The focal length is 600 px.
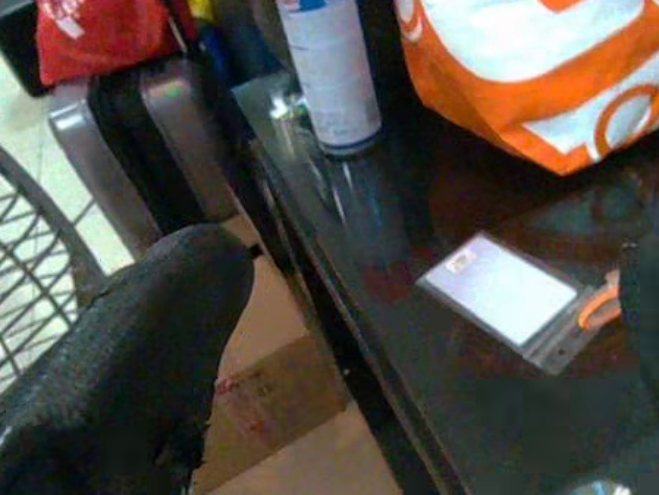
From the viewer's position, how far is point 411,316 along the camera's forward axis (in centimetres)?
37.0

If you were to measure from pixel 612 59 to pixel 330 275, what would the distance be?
0.799 ft

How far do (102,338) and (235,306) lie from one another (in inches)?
1.27

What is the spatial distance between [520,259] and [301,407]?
25.93 inches

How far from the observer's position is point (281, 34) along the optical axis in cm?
57.0

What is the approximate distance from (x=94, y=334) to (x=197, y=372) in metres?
0.02

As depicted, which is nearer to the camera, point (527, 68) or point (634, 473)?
point (634, 473)

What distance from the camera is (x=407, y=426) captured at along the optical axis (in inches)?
14.22

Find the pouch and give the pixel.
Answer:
[507,293]

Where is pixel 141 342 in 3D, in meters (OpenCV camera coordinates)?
(-0.021, 0.011, 0.071)

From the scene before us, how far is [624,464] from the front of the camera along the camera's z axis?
10.78 inches

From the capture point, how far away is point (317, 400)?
97.1 centimetres

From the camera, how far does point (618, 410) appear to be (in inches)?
11.42

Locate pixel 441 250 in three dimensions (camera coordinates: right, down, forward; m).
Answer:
(0.077, 0.002, 0.400)

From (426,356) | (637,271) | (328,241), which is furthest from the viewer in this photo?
(328,241)

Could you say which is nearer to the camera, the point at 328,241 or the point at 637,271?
the point at 637,271

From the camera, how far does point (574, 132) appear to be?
0.39m

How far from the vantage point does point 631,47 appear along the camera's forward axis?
1.166 feet
